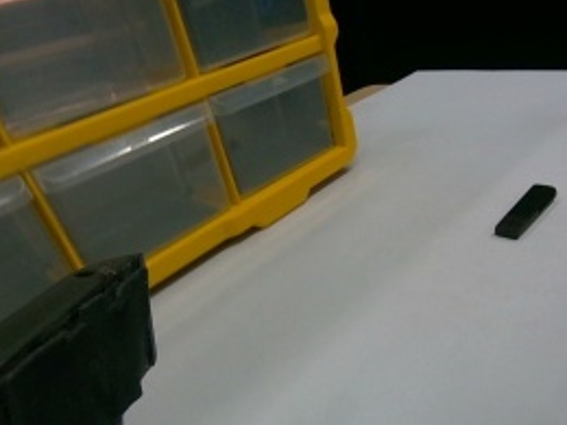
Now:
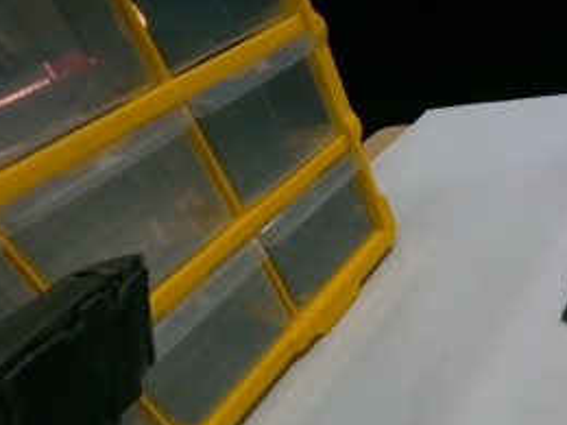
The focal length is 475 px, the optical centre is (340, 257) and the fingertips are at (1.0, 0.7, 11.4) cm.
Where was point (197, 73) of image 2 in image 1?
out of view
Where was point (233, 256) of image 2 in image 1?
[177, 112]
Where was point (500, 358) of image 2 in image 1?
[428, 259]
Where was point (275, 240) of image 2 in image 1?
[227, 111]
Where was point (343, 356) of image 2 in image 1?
[276, 247]
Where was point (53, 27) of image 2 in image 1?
out of view
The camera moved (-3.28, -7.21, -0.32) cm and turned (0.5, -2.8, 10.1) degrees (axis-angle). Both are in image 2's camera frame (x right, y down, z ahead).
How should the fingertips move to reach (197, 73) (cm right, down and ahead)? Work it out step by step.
Match in image 1: out of view, so can't triangulate
Depth by eye ≈ 28.3 cm
Right of the camera ≈ -8.6 cm
Down from the camera ≈ -11.1 cm
Offset = (right, down, depth) − fingertips = (-8.6, -11.1, 28.3) − (1.0, 0.7, 11.4) = (-9.6, -11.8, 16.9) cm
Is that point where the fingertips would close? no
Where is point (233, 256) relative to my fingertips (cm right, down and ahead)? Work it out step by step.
Match in image 1: (177, 112)
Lens distortion: small
Without the rotation = (177, 112) rotated by (-0.5, 2.8, -10.1) degrees = (181, 147)
Shift in y = 147 − 256 = -109 px
Pixels from centre = 147 − 257 = -110 px
Depth = (focal length × move down − pixels from centre × move ahead) ÷ shift = (475 × (-7.21) − (-110) × (-0.32)) ÷ (-109) = (-3424.75 − 35.2) ÷ (-109) = -3459.95 ÷ (-109) = 31.7 cm
Right of the camera = (x − centre x) × depth ÷ focal length = (233 − 340) × 31.7 ÷ 475 = -7.1 cm
Down from the camera = (y − centre y) × depth ÷ focal length = (256 − 257) × 31.7 ÷ 475 = -0.1 cm
Offset = (right, down, depth) − fingertips = (-7.1, -0.1, 31.7) − (1.0, 0.7, 11.4) = (-8.1, -0.8, 20.3) cm
Is that point where the fingertips would close? no
